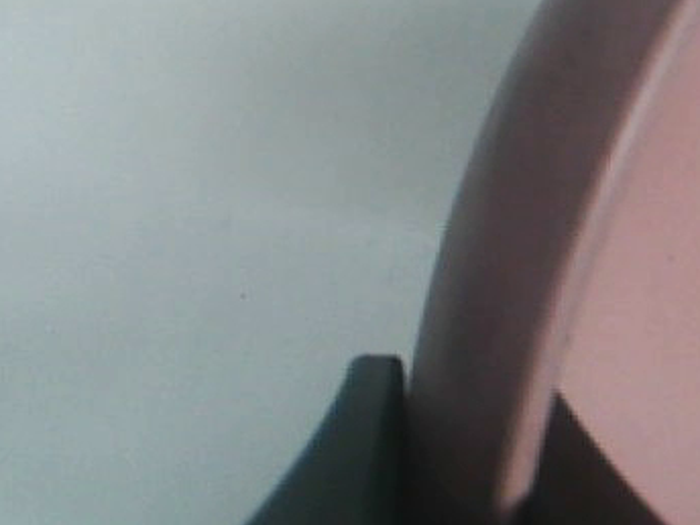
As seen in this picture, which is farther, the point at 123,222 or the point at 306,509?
the point at 123,222

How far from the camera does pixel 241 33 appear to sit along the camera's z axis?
0.273 m

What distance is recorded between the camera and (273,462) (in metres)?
0.327

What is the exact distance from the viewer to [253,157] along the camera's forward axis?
287 mm

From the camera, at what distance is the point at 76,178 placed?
26.2 centimetres

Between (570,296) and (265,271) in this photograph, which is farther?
(265,271)

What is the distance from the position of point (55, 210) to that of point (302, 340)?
88mm

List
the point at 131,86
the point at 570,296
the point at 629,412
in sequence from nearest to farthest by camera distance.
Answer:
1. the point at 570,296
2. the point at 629,412
3. the point at 131,86

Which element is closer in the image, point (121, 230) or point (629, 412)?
point (629, 412)

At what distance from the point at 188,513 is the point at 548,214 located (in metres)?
0.251

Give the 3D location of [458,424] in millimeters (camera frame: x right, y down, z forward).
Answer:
(10, 14, 90)

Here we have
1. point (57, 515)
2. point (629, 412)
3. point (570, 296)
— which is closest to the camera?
point (570, 296)

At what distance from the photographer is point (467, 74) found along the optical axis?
12.52 inches

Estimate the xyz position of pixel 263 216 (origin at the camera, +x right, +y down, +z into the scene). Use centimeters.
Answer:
(-2.5, -1.3, 29.5)

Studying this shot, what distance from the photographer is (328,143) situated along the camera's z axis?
0.980ft

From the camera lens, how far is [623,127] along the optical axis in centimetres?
8.0

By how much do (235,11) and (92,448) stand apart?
0.409ft

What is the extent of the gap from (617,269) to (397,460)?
0.050 metres

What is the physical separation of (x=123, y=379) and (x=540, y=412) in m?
0.218

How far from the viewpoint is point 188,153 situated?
0.907ft

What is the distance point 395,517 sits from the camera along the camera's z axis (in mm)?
98

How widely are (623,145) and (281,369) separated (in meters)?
0.244

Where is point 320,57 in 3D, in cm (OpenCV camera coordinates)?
(-0.9, -5.8, 28.8)
